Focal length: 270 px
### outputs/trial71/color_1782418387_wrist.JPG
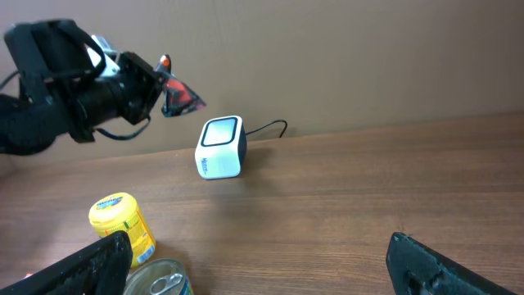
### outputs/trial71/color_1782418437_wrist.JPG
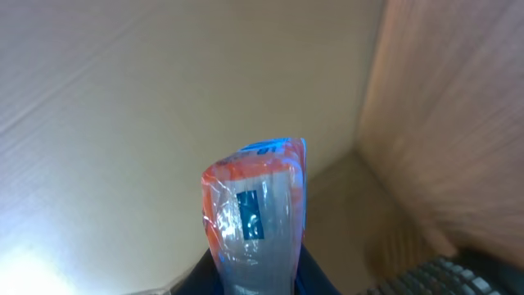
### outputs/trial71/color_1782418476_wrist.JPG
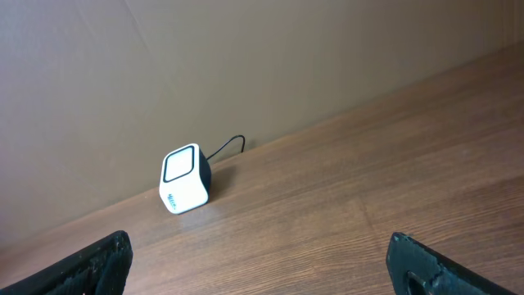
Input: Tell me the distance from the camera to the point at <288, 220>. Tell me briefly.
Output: Somewhere near 14.9 in.
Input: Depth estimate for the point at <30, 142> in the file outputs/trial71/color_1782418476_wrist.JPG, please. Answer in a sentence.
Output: I'd estimate 26.2 in.
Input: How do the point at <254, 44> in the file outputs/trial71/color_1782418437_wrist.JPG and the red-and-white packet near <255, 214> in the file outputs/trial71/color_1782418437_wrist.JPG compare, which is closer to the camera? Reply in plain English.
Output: Looks like the red-and-white packet near <255, 214> in the file outputs/trial71/color_1782418437_wrist.JPG.
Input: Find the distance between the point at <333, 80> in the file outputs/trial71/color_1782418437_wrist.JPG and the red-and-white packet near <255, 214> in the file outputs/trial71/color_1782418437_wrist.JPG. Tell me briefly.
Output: Looks like 13.9 in.
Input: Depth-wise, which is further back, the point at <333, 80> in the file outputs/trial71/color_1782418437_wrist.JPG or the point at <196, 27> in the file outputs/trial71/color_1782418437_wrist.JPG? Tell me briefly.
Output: the point at <333, 80> in the file outputs/trial71/color_1782418437_wrist.JPG
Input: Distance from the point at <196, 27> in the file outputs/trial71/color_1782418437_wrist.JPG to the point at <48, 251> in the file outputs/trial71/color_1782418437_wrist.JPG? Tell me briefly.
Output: roughly 14.3 in
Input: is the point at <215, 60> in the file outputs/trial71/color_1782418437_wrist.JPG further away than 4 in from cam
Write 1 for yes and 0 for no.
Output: 1
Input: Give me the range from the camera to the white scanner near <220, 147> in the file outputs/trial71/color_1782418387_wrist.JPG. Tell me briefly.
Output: Looks like 20.3 in.
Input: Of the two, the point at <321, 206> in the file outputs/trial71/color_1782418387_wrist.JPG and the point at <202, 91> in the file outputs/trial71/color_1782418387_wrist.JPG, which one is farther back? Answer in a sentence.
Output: The farther one is the point at <202, 91> in the file outputs/trial71/color_1782418387_wrist.JPG.
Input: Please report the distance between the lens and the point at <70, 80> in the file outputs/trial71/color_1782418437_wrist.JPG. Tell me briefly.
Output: Roughly 7.0 in.
